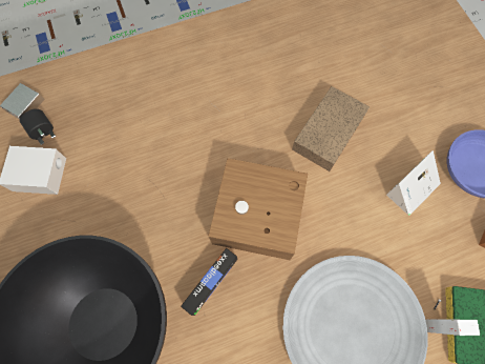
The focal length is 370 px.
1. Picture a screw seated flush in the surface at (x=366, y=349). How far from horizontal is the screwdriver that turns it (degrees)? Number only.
90
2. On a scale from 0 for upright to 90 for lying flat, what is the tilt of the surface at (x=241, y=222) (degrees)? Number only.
90
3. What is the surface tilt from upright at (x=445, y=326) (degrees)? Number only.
0
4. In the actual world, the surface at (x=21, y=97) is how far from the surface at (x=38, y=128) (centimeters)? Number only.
8
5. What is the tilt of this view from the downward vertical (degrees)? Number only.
20
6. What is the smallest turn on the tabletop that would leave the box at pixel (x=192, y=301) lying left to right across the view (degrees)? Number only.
52
